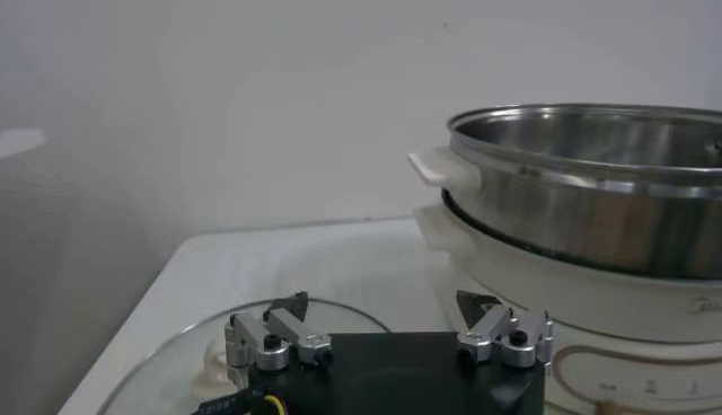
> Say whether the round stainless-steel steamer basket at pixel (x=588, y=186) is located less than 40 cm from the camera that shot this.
yep
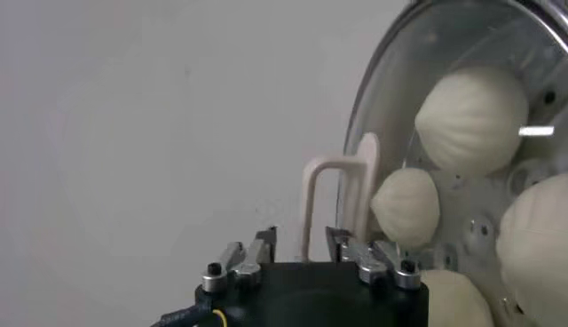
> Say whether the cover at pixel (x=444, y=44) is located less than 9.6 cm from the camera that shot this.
nope
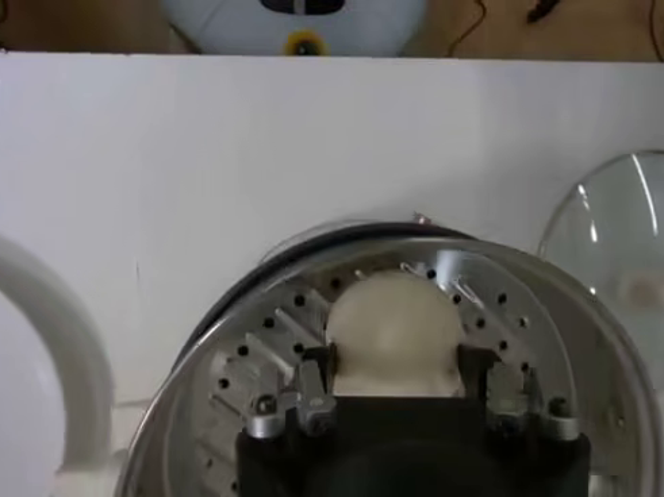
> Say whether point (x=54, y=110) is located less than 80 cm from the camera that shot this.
yep
